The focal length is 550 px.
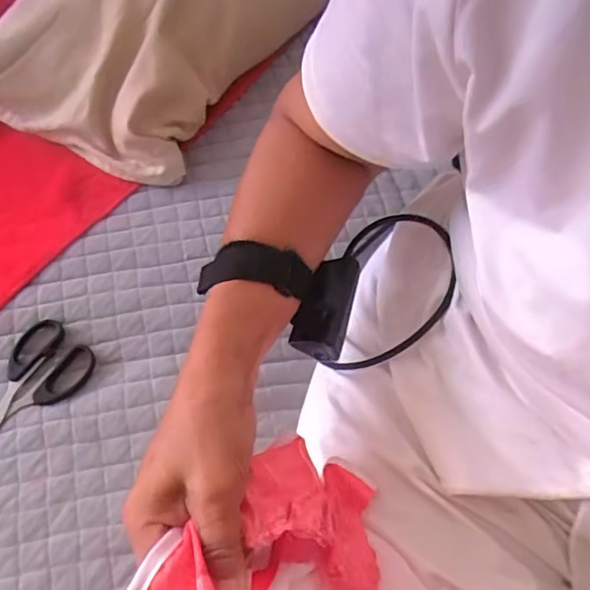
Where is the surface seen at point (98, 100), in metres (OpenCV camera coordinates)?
(-0.187, -0.185, 0.510)

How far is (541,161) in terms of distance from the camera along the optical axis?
0.772ft

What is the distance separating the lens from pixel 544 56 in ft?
0.663

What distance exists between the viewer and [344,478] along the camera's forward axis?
0.347 m

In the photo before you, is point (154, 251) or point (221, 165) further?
point (221, 165)

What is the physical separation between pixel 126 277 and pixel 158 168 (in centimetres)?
11.6

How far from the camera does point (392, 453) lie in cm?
35.8

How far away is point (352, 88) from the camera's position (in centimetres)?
29.9

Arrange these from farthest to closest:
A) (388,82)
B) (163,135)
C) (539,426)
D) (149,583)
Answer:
(163,135)
(539,426)
(388,82)
(149,583)

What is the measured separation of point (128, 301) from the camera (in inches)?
18.86

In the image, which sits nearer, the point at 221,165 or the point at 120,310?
the point at 120,310

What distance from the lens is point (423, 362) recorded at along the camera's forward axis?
38.2cm

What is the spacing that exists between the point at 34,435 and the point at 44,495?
0.049 metres

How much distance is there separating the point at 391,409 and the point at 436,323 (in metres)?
0.064

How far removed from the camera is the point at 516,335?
0.937 ft

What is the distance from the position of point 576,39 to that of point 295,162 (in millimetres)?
190

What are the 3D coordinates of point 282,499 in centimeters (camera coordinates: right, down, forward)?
(-0.7, 10.8, 28.9)

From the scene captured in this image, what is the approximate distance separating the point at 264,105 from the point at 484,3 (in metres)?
0.449

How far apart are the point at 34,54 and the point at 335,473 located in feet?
1.716

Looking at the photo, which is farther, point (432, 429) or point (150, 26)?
point (150, 26)

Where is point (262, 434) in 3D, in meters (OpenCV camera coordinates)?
(-0.029, 0.115, 0.450)

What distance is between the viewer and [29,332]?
452 millimetres

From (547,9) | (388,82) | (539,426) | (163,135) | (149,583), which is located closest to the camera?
(547,9)
